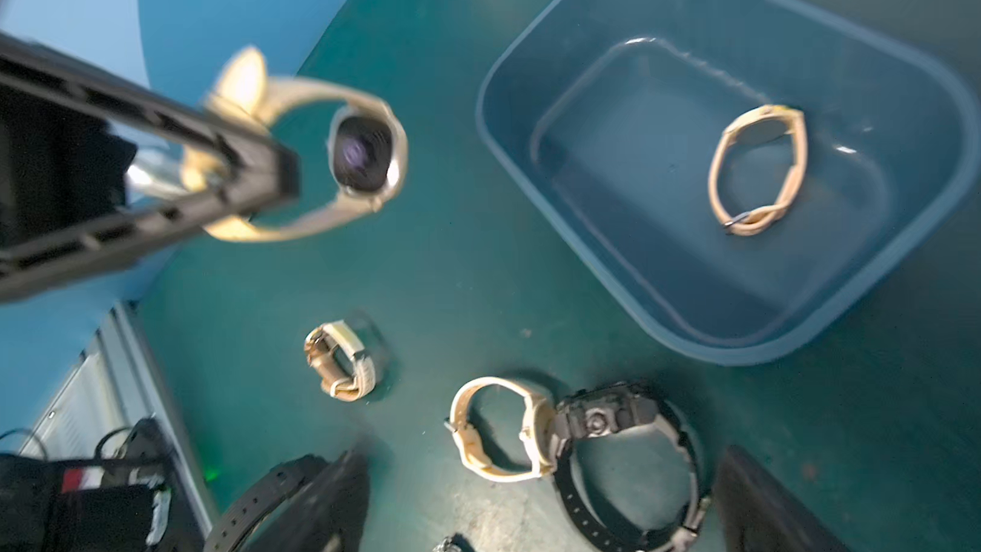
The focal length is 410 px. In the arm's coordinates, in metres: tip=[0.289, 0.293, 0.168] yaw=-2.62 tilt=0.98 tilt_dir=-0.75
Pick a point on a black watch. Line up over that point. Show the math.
Black watch: at (611, 425)
Where the gripper would land: (653, 477)
Offset right in the picture ≈ -0.010 m
Offset up in the picture ≈ 0.021 m
Picture right, in the arm's axes = (cos(yaw), sin(yaw)) = (cos(-2.62), sin(-2.62)) = (-0.867, -0.498)
Picture up, in the arm's axes = (-sin(yaw), cos(yaw)) = (0.498, -0.867)
Move = offset right × picture right + offset up × picture up = -0.010 × (-0.867, -0.498) + 0.021 × (0.498, -0.867) = (0.019, -0.013) m
Goal = tip + move = (0.289, 0.293) + (0.019, -0.013) = (0.308, 0.280) m
Length of the move = √(0.019² + (-0.013)²) = 0.023 m
Lined up before the move (within 0.02 m)? 0.023 ≥ 0.02, so no
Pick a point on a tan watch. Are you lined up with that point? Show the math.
Tan watch: at (763, 172)
Where the gripper would land: (653, 477)
Offset right in the picture ≈ 0.086 m
Offset up in the picture ≈ 0.156 m
Picture right, in the arm's axes = (cos(yaw), sin(yaw)) = (cos(-2.62), sin(-2.62)) = (-0.867, -0.498)
Picture up, in the arm's axes = (-sin(yaw), cos(yaw)) = (0.498, -0.867)
Move = offset right × picture right + offset up × picture up = 0.086 × (-0.867, -0.498) + 0.156 × (0.498, -0.867) = (0.003, -0.178) m
Goal = tip + move = (0.289, 0.293) + (0.003, -0.178) = (0.292, 0.115) m
Length of the move = √(0.003² + (-0.178)²) = 0.178 m
Lined up (within 0.02 m)? 0.178 ≥ 0.02, so no
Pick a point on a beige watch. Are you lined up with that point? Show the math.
Beige watch: at (361, 157)
Where the gripper would land: (653, 477)
Offset right in the picture ≈ -0.058 m
Offset up in the picture ≈ 0.091 m
Picture right, in the arm's axes = (cos(yaw), sin(yaw)) = (cos(-2.62), sin(-2.62)) = (-0.867, -0.498)
Picture up, in the arm's axes = (-sin(yaw), cos(yaw)) = (0.498, -0.867)
Move = offset right × picture right + offset up × picture up = -0.058 × (-0.867, -0.498) + 0.091 × (0.498, -0.867) = (0.096, -0.050) m
Goal = tip + move = (0.289, 0.293) + (0.096, -0.050) = (0.385, 0.243) m
Length of the move = √(0.096² + (-0.050)²) = 0.108 m
Lined up (within 0.02 m)? 0.108 ≥ 0.02, so no
